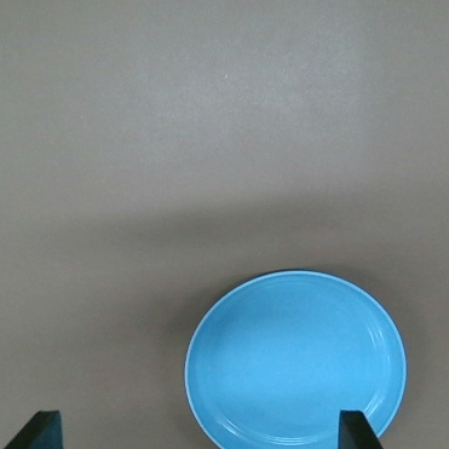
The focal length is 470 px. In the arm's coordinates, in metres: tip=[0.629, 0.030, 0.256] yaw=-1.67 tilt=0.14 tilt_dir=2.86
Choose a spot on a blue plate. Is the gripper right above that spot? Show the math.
Blue plate: at (295, 372)
Where the gripper would land: (227, 247)
Offset right in the image ≈ 0.062 m
Offset up in the image ≈ -0.118 m
Image right, in the arm's axes = (cos(yaw), sin(yaw)) = (cos(-1.67), sin(-1.67)) = (-0.099, -0.995)
Image up, in the arm's axes = (-sin(yaw), cos(yaw)) = (0.995, -0.099)
Move = offset right * image right + offset up * image up = 0.062 * (-0.099, -0.995) + (-0.118) * (0.995, -0.099) = (-0.124, -0.050) m
Target = tip + move = (0.629, 0.030) + (-0.124, -0.050) = (0.505, -0.020) m
Length of the move = sqrt((-0.124)^2 + (-0.050)^2) = 0.134 m
Lined up (within 0.02 m)? 0.134 >= 0.02, so no
